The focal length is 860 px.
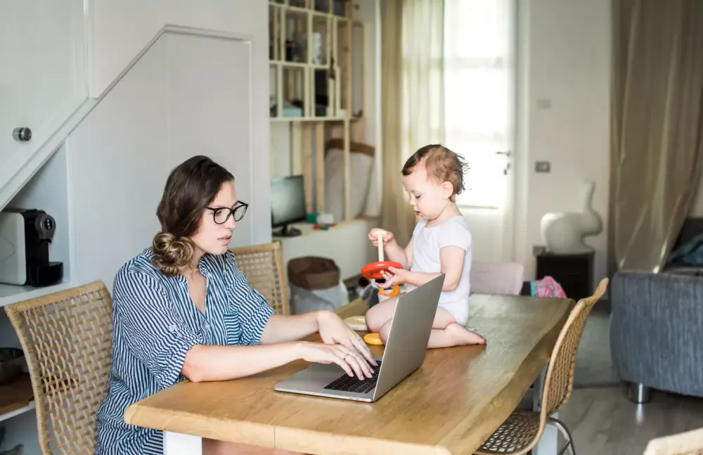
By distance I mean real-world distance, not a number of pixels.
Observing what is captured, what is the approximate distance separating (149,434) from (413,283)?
774 millimetres

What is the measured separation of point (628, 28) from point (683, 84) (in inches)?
22.2

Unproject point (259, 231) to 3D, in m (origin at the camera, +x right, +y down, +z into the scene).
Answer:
(-0.43, 0.02, 4.01)

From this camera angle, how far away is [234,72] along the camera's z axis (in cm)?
383

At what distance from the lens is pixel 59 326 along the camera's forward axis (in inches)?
94.0

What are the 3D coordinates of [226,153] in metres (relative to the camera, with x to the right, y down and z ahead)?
(-0.56, -0.33, 3.82)

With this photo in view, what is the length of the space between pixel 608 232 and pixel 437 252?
441 cm

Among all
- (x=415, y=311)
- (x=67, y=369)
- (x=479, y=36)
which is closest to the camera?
(x=415, y=311)

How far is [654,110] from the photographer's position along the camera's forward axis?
20.2 feet

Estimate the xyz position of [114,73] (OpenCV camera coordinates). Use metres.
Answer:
(-0.85, -0.56, 3.10)

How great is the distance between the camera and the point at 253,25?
153 inches

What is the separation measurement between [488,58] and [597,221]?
1.54 meters

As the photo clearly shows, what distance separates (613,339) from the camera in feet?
13.7

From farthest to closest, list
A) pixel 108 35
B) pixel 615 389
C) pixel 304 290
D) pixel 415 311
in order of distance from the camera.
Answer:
pixel 304 290 → pixel 615 389 → pixel 108 35 → pixel 415 311

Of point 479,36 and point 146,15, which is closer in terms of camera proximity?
point 146,15

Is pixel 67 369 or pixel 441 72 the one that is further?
pixel 441 72

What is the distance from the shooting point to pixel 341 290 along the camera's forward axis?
5609 mm

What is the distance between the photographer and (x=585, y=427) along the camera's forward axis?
380 centimetres

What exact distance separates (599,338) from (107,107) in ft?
12.0

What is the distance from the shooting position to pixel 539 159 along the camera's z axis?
22.1ft

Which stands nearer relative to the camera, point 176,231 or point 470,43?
point 176,231

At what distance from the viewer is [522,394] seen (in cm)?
201

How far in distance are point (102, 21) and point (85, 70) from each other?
0.19 meters
